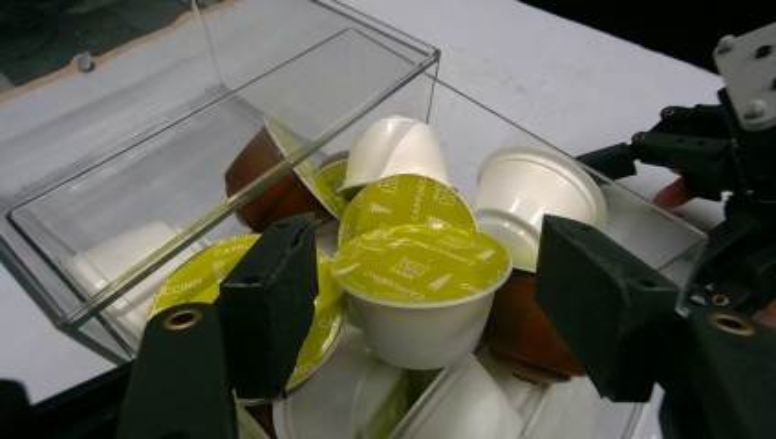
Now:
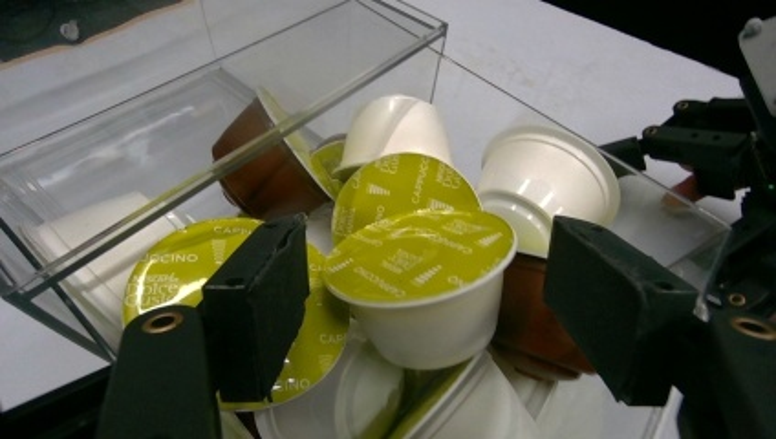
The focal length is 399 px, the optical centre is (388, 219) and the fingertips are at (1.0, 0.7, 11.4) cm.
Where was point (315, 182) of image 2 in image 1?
[321, 203]
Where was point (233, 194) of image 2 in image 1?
[246, 218]
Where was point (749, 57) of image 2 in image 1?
[723, 72]
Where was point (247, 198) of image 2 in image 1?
[259, 221]
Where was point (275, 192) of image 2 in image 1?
[283, 213]
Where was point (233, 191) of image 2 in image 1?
[246, 215]
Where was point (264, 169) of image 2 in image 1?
[274, 194]
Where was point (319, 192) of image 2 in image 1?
[324, 213]
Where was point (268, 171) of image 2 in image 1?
[277, 196]
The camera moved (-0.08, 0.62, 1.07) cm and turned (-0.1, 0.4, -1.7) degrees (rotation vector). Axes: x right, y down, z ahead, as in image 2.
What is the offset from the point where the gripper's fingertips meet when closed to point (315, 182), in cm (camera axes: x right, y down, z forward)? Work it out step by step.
Match in image 1: (321, 203)
Lens distortion: small
With the camera's turn undone = (321, 203) rotated by (0.1, -0.4, 1.7) degrees = (319, 200)
Disparity in y = 200 - 182 = 18 px
Pixels from centre = 200 - 219 = -19 px
Depth = (focal length * move down - pixels from centre * move ahead) / disparity = (399 * 0.62 - (-19) * 1.07) / 18 = (247.38 - (-20.33)) / 18 = 267.71 / 18 = 14.9 cm
Right of the camera = (x - centre x) * depth / focal length = (315 - 388) * 14.9 / 399 = -2.7 cm
Down from the camera = (y - centre y) * depth / focal length = (182 - 219) * 14.9 / 399 = -1.4 cm
From the fingertips = (right, down, depth) - fingertips = (-2.7, -1.4, 14.9) - (1.0, 0.7, 11.4) = (-3.7, -2.1, 3.5) cm
Between the fingers? no
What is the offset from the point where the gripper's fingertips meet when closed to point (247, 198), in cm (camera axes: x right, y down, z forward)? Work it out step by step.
Match in image 1: (259, 221)
Lens distortion: small
With the camera's turn undone = (259, 221) rotated by (0.1, -0.4, 1.7) degrees = (256, 216)
Disparity in y = 216 - 198 = 18 px
Pixels from centre = 216 - 219 = -3 px
Depth = (focal length * move down - pixels from centre * move ahead) / disparity = (399 * 0.62 - (-3) * 1.07) / 18 = (247.38 - (-3.21)) / 18 = 250.59 / 18 = 13.9 cm
Right of the camera = (x - centre x) * depth / focal length = (247 - 388) * 13.9 / 399 = -4.9 cm
Down from the camera = (y - centre y) * depth / focal length = (198 - 219) * 13.9 / 399 = -0.7 cm
From the fingertips = (right, down, depth) - fingertips = (-4.9, -0.7, 13.9) - (1.0, 0.7, 11.4) = (-5.9, -1.4, 2.5) cm
Between the fingers? no
